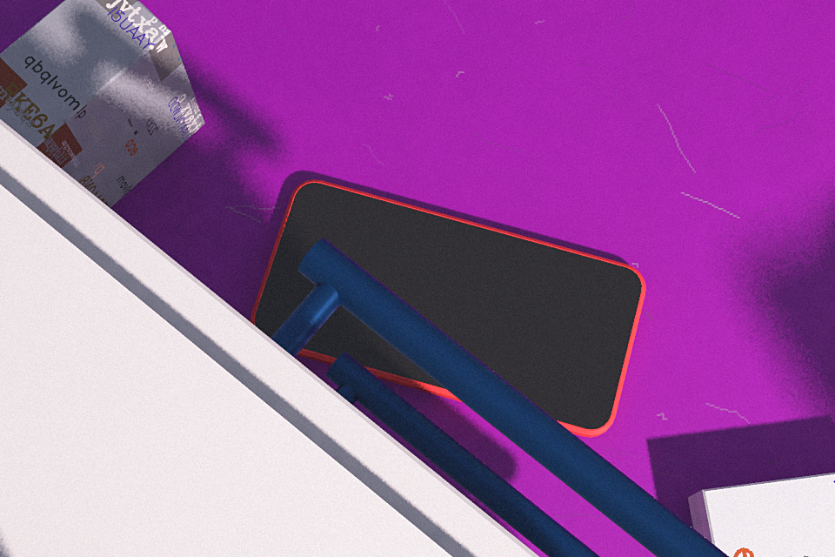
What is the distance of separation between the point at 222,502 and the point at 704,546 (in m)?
0.124

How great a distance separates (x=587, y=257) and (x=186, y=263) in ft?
0.543

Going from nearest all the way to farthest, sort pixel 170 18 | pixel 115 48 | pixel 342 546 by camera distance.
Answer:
pixel 342 546 → pixel 115 48 → pixel 170 18

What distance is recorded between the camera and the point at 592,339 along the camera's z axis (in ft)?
1.684

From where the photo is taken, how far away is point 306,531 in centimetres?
23.8

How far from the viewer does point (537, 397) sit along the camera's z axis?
0.506 metres

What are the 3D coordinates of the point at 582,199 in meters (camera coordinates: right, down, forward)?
(0.070, -0.033, 0.539)

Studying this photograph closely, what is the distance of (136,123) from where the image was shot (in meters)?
0.496

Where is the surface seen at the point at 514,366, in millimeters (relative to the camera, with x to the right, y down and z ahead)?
(39, 35, 510)

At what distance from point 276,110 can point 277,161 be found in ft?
0.078

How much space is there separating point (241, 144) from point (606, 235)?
0.523ft

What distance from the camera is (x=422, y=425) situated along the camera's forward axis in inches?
17.17

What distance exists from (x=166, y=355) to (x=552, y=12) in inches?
14.19

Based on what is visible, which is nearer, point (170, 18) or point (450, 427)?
point (450, 427)

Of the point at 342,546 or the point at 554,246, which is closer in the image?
the point at 342,546

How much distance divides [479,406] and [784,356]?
9.81 inches

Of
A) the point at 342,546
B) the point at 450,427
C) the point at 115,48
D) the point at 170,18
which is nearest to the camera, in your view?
the point at 342,546

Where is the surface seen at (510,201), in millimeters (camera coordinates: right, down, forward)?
(39, -32, 538)

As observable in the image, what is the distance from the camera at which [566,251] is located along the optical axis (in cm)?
52.4

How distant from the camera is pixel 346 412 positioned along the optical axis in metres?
0.258

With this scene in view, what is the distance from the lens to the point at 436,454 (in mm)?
434

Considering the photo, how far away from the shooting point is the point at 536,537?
1.401 ft
